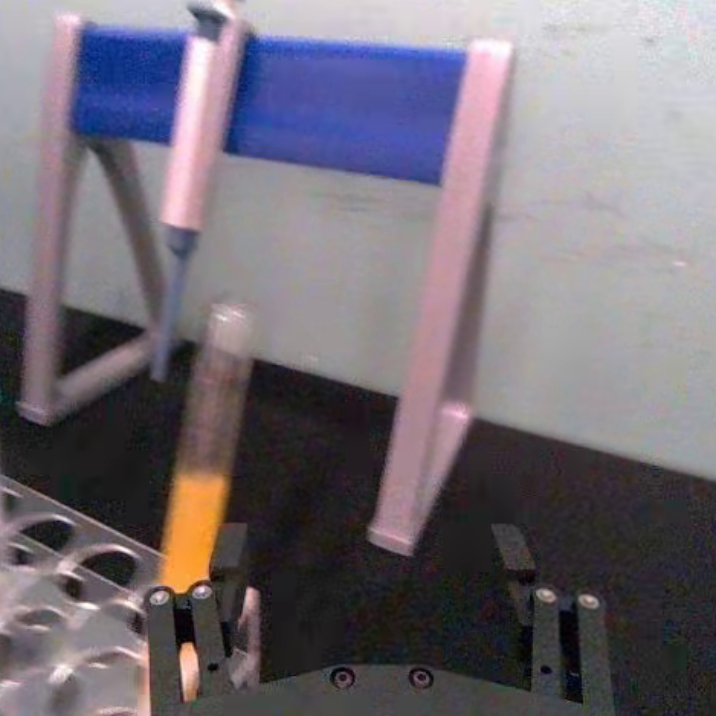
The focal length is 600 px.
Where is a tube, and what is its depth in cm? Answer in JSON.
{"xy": [203, 461], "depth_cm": 21.2}
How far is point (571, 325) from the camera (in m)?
0.440
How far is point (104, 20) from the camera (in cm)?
49.5
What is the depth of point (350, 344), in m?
0.520
